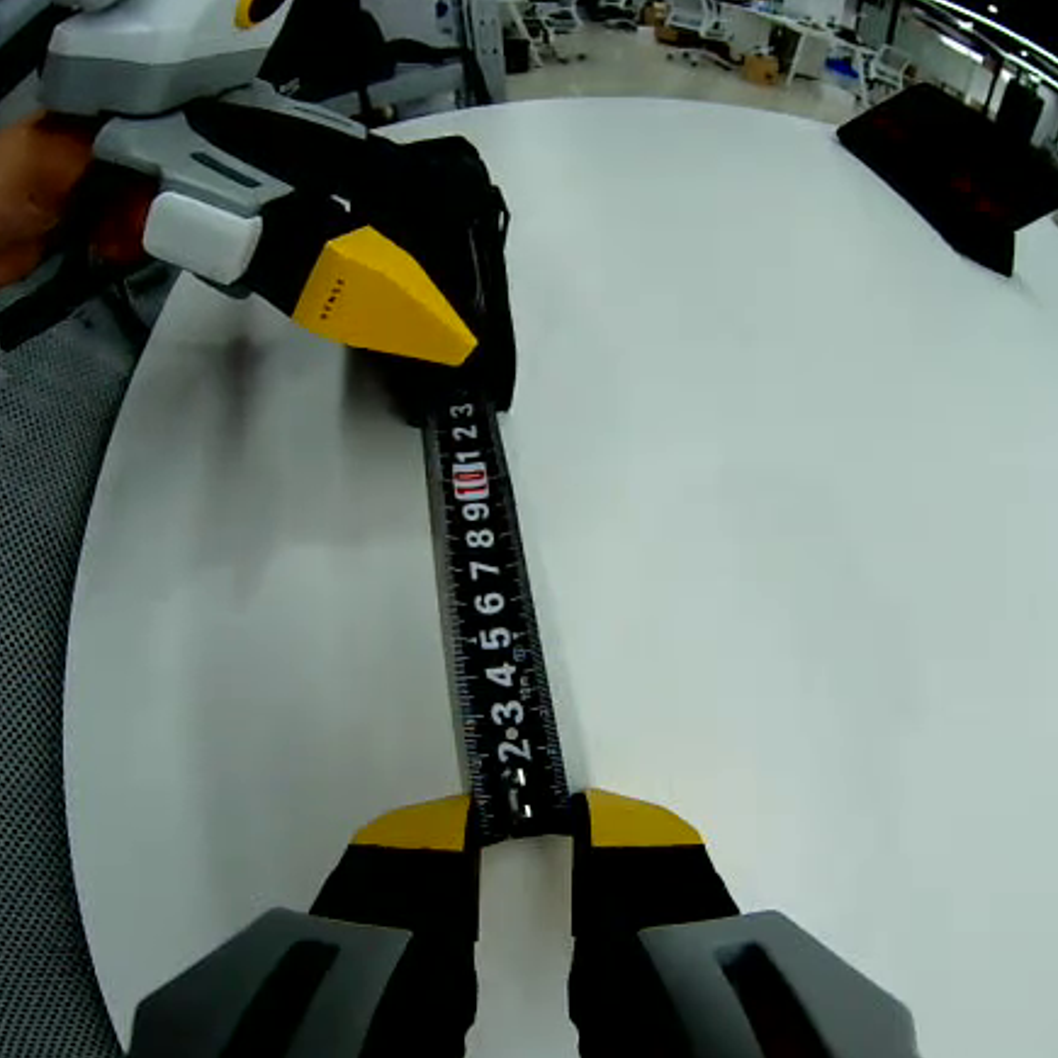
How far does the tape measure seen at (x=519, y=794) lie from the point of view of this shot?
10.5 centimetres
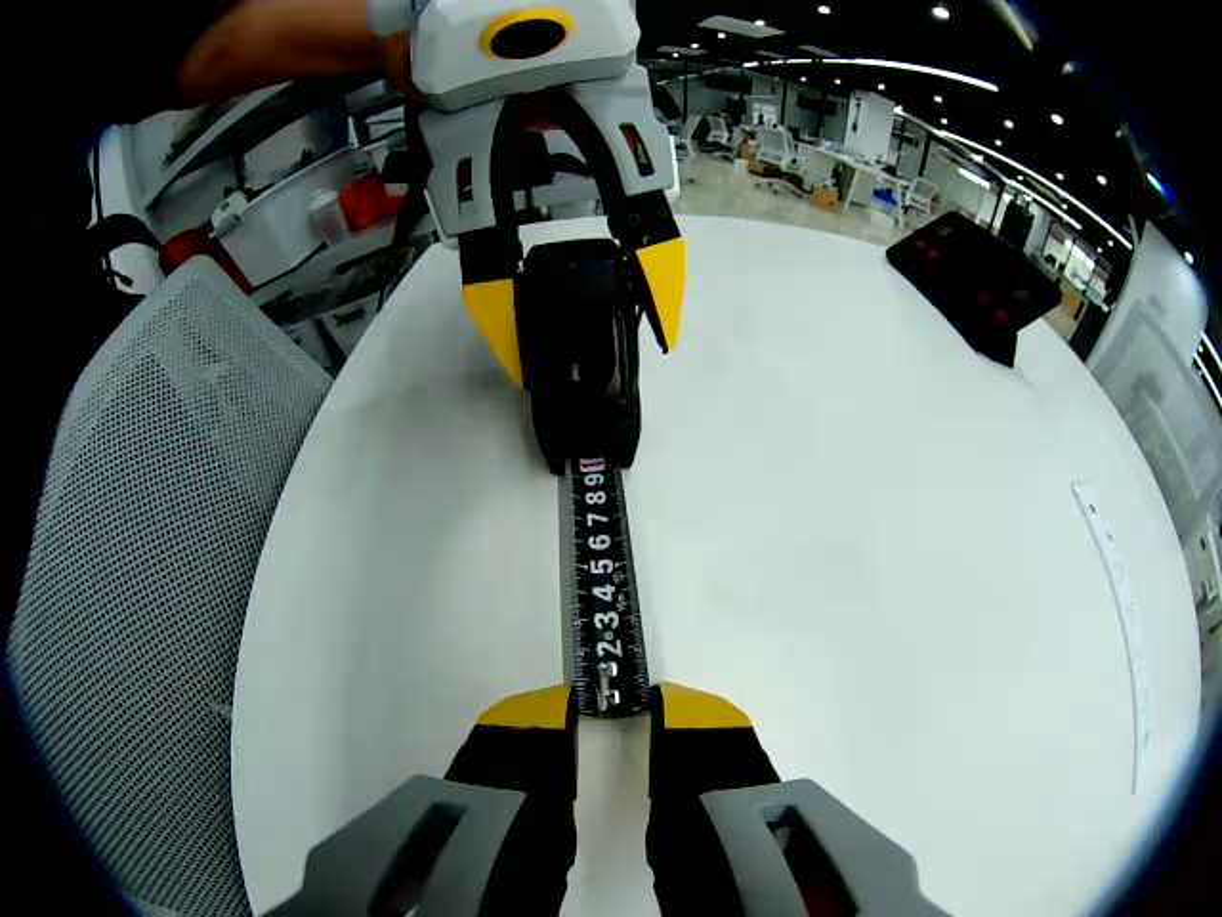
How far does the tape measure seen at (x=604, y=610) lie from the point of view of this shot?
13.2 centimetres
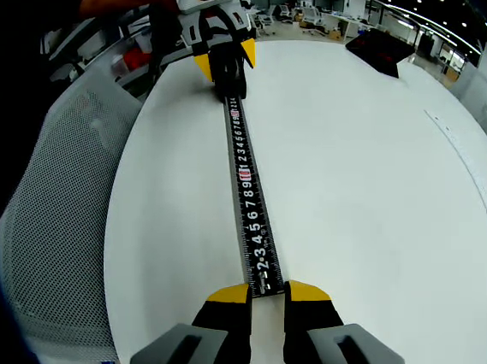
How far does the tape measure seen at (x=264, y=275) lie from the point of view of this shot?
11.7 centimetres
